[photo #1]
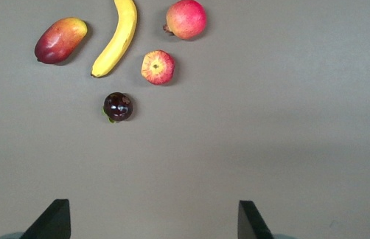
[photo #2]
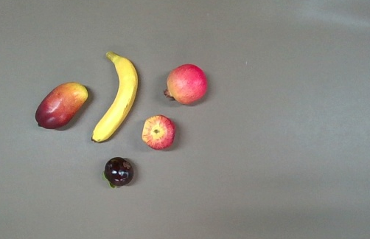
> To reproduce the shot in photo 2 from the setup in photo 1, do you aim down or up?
Up.
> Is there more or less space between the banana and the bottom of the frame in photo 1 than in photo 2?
More.
